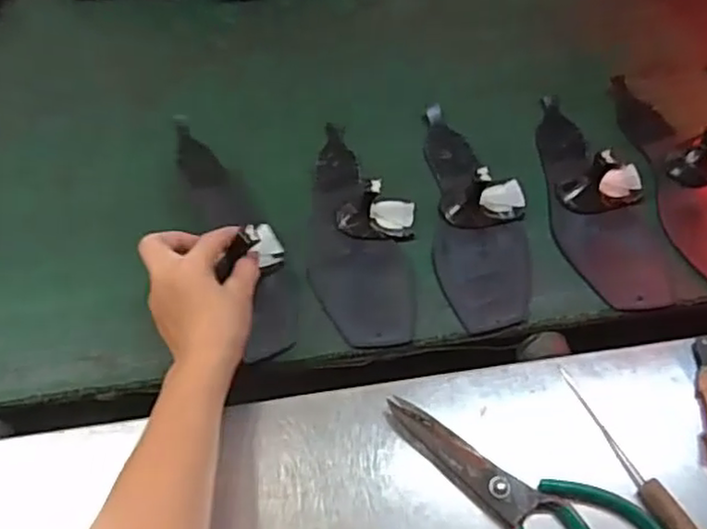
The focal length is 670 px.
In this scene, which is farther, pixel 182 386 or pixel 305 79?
pixel 305 79

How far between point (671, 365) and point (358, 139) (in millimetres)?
355

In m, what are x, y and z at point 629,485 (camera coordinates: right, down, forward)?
(0.194, 0.156, 0.473)

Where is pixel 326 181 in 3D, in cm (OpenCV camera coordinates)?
(-2.7, -8.1, 65.4)

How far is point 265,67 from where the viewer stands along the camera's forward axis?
752mm

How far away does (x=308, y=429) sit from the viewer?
500mm

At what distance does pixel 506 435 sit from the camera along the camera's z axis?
0.499 metres

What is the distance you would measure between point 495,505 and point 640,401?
0.143 m

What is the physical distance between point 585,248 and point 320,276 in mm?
240

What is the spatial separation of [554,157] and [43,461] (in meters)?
0.528

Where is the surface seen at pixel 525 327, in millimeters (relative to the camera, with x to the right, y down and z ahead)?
(144, 53, 563)

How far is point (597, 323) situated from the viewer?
55.8 cm

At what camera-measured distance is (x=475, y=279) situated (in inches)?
23.06

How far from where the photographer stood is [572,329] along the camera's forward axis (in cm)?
56.4

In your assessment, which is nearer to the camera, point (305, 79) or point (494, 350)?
point (494, 350)

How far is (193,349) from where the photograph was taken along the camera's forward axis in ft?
1.557

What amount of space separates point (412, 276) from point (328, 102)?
0.235m

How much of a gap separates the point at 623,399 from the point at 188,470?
0.321 meters

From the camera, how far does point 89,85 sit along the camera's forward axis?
2.390ft

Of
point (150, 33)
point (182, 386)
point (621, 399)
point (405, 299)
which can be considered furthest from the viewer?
point (150, 33)

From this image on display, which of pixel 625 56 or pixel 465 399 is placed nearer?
pixel 465 399

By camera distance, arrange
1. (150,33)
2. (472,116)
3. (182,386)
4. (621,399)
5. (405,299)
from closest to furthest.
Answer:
(182,386) → (621,399) → (405,299) → (472,116) → (150,33)

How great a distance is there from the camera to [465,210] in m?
0.611
